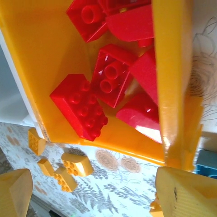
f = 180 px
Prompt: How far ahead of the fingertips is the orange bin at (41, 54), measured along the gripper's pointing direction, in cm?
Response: Something like 8.1 centimetres.

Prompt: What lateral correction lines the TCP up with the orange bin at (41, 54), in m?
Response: 0.042 metres to the left, roughly.

